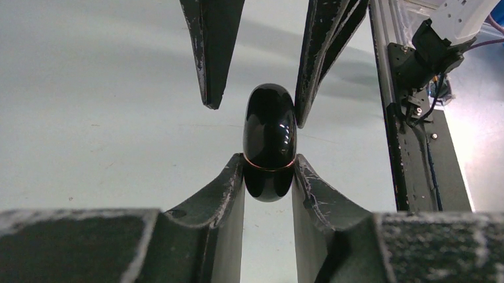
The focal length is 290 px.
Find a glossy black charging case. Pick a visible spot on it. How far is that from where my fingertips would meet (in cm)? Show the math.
Where the fingertips would meet: pixel (271, 161), depth ≈ 14.9 cm
Glossy black charging case: pixel (269, 143), depth ≈ 11.6 cm
Forward = object depth - fingertip depth = 11.6 - 14.9 = -3.3 cm
Right of the fingertips ≈ -0.1 cm
Down from the fingertips ≈ -1.2 cm
Straight-line distance = √(forward² + right² + down²) = √((-3.3)² + (-0.1)² + (-1.2)²) = 3.5 cm
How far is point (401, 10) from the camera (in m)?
0.73
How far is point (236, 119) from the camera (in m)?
0.46
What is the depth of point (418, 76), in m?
0.55
